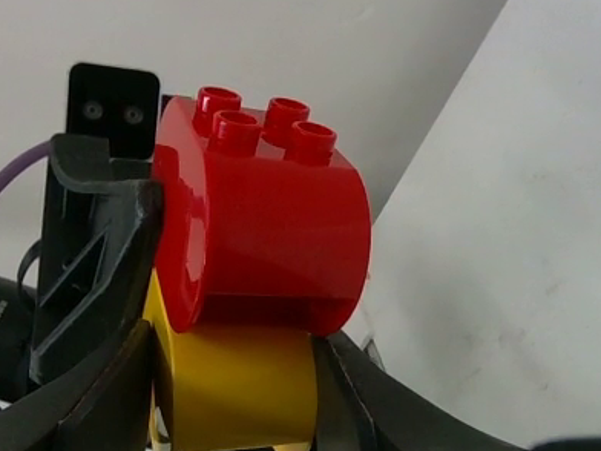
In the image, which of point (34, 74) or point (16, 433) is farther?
point (34, 74)

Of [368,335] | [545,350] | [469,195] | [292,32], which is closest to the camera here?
[545,350]

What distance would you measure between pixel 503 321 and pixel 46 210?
0.322m

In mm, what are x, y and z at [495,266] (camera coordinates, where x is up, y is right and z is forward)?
(-30, 144, 457)

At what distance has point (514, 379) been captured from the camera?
0.396 m

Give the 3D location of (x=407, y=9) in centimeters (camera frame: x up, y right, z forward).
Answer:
(22.7, 11.2, 65.8)

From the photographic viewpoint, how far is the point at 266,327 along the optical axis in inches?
5.01

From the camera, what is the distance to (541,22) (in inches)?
20.69

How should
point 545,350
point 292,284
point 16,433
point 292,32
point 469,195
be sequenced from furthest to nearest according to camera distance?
point 292,32 > point 469,195 > point 545,350 > point 292,284 > point 16,433

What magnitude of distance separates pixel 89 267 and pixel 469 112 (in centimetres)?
46.9

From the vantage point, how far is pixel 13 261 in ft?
2.349

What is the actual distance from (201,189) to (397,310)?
1.552ft

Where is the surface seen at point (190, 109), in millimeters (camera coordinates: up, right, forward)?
(26, -25, 135)

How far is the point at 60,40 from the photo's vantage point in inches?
24.03

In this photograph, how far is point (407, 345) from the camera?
0.528m

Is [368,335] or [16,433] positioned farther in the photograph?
[368,335]

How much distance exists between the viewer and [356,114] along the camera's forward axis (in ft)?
2.313

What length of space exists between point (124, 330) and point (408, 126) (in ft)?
2.055

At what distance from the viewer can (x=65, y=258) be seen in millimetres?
207

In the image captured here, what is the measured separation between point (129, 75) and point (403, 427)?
0.766 ft

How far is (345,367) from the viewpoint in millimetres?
107

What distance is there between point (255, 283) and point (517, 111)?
449 millimetres

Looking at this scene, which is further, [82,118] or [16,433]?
[82,118]
